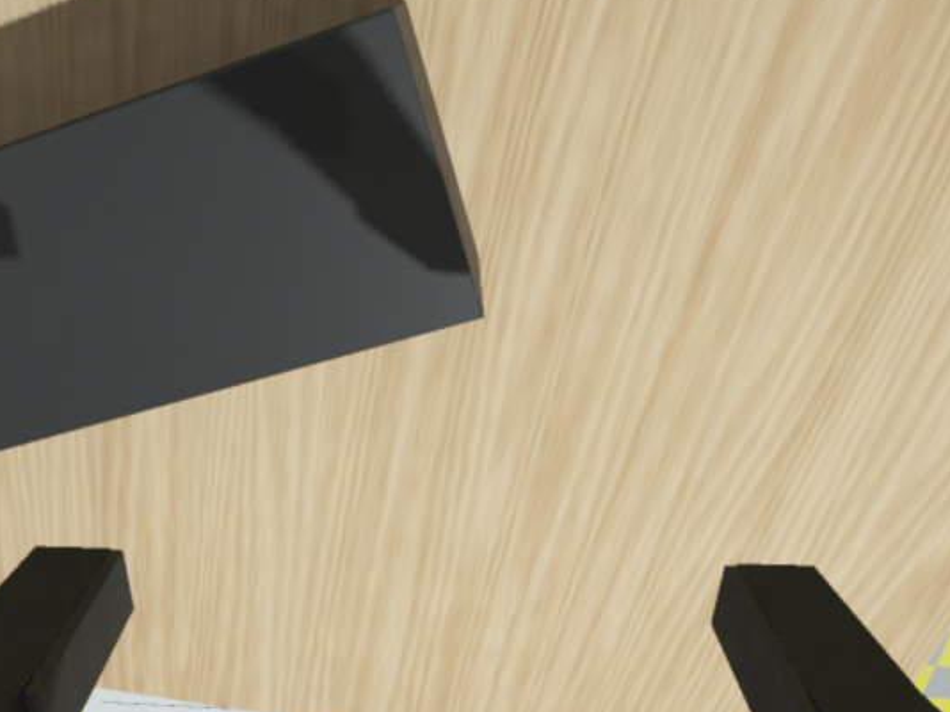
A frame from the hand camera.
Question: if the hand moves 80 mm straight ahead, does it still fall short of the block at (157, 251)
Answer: no

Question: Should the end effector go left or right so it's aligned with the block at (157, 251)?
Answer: left

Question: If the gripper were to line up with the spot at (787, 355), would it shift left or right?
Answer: right

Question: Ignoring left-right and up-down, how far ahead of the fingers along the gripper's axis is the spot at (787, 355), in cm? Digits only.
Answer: 10

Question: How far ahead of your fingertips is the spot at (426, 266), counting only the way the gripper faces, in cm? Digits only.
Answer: 6

